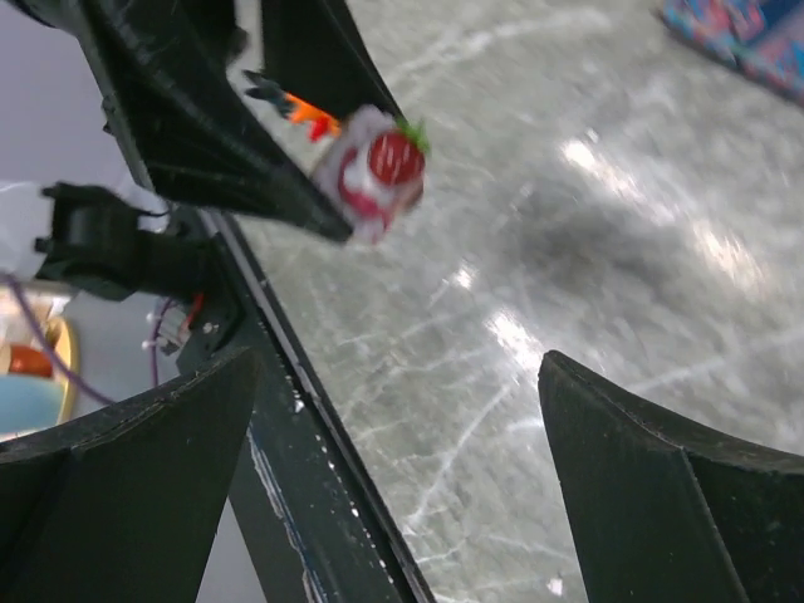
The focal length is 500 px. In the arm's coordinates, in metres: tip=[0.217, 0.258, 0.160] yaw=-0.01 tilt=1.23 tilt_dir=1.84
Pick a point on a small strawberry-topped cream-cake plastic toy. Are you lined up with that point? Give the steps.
Small strawberry-topped cream-cake plastic toy: pixel (369, 172)
Going straight down, the gripper lands at: (578, 390)
Offset right in the picture ≈ -0.014 m
Offset up in the picture ≈ 0.068 m
Picture right, in the arm's axes = (cos(yaw), sin(yaw)) = (cos(-0.01), sin(-0.01)) = (1.000, -0.010)
Picture up, in the arm's axes = (-sin(yaw), cos(yaw)) = (0.010, 1.000)
Move = offset right × picture right + offset up × picture up = -0.014 × (1.000, -0.010) + 0.068 × (0.010, 1.000) = (-0.013, 0.068) m
Goal = tip + move = (0.217, 0.258) + (-0.013, 0.068) = (0.204, 0.326) m
Distance to move = √((-0.013)² + 0.068²) = 0.069 m
Lined up (within 0.02 m)? 0.069 ≥ 0.02, so no
